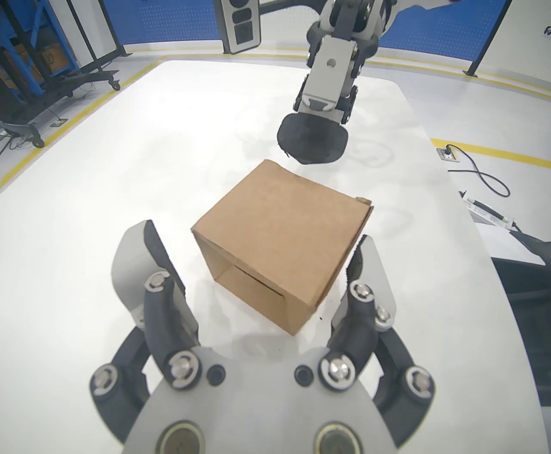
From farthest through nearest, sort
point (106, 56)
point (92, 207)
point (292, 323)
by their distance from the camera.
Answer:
point (106, 56)
point (92, 207)
point (292, 323)

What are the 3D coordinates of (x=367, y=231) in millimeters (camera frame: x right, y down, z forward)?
(111, 1, 219)

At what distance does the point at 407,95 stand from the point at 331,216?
2.367 m

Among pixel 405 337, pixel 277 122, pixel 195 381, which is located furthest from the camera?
pixel 277 122

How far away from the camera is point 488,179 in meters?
1.118

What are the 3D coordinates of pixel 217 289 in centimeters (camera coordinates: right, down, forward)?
(-4.0, 5.1, 17.8)

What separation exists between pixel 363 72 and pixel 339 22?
267.0 cm

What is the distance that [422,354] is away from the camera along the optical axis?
5.91 inches

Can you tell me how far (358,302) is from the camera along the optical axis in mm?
81

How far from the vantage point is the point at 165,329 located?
70mm

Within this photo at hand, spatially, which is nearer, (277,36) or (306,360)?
(306,360)

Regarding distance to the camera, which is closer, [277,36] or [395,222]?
[395,222]

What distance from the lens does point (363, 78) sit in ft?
1.555

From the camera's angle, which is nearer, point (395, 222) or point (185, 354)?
point (185, 354)

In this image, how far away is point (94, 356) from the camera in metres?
0.145

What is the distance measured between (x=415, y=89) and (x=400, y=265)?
8.168ft

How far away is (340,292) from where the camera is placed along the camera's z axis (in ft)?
0.587

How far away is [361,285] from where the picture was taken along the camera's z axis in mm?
88

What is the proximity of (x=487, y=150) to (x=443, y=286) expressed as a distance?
184.9 centimetres

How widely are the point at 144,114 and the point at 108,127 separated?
0.209ft

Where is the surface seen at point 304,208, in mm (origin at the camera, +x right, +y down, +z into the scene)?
(24, -13, 122)

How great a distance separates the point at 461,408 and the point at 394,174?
0.829 feet

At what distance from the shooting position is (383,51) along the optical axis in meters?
2.226
